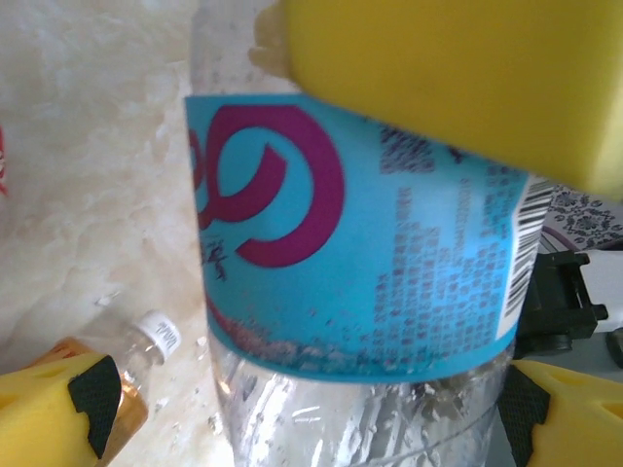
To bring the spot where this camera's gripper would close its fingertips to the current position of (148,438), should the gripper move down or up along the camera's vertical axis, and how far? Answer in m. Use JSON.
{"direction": "down", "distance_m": 0.094}

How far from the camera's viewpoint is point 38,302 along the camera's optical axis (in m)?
0.236

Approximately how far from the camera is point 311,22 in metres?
0.046

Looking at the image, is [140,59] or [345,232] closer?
[345,232]

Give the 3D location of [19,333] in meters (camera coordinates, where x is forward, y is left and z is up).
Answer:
(0.225, 0.169, -0.057)

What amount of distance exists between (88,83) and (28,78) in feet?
0.130

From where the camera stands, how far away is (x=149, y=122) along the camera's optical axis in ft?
1.068

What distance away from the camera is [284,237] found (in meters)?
0.062

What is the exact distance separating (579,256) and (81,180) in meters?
0.409

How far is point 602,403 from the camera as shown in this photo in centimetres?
6.9

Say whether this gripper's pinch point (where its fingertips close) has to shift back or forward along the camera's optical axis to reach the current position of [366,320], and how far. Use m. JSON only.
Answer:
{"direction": "back", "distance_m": 0.030}

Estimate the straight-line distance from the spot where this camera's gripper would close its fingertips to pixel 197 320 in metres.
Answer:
0.210

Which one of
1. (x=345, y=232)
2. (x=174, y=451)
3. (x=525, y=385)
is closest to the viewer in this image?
(x=345, y=232)

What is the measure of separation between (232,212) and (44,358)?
17.9cm

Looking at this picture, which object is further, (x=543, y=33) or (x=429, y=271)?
(x=429, y=271)

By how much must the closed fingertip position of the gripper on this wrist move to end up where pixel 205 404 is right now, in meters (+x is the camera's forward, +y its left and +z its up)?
(0.173, 0.070, -0.083)

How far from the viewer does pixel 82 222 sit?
0.875 ft

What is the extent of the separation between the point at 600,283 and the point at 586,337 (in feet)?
0.165

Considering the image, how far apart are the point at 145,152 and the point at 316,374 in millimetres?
295

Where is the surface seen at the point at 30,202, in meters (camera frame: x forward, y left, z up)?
(0.253, 0.184, 0.023)

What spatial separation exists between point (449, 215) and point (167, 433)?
0.842ft

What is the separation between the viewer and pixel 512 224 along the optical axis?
0.204 ft

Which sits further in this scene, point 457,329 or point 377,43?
point 457,329

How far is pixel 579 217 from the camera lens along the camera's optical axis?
0.619m

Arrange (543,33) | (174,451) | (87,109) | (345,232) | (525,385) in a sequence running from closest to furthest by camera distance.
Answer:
(543,33), (345,232), (525,385), (174,451), (87,109)

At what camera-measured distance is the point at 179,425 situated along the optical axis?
0.253m

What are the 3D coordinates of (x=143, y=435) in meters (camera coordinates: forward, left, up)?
(0.240, 0.102, -0.126)
